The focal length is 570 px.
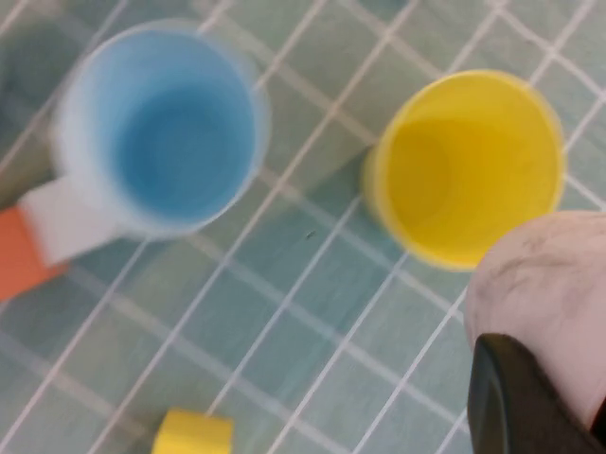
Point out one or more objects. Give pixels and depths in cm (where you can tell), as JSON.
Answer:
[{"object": "pink cup", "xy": [544, 288]}, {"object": "open yellow cup", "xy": [463, 171], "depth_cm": 31.5}, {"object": "light blue cup", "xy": [162, 128], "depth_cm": 29.8}]

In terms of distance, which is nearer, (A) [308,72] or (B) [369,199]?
(B) [369,199]

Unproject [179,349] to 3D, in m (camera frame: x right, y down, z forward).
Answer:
(-0.070, 0.064, 0.324)

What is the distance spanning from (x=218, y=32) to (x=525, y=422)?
294 mm

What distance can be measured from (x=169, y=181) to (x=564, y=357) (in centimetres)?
23.8

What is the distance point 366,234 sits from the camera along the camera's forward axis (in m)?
0.336

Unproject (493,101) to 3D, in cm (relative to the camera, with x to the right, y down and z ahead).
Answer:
(8.9, -6.3, 27.2)

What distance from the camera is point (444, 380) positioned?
1.110 ft

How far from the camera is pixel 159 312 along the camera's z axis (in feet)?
1.062

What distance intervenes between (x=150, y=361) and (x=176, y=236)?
71mm

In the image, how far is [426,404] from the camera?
0.337m

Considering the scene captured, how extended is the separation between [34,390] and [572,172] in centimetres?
33.2

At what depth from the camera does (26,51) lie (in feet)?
1.059

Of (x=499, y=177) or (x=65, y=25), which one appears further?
(x=65, y=25)

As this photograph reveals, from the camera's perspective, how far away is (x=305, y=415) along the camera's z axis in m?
0.329

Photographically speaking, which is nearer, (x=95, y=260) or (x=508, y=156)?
(x=508, y=156)

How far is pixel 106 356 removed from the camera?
32.0 centimetres

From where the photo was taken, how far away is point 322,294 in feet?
1.091
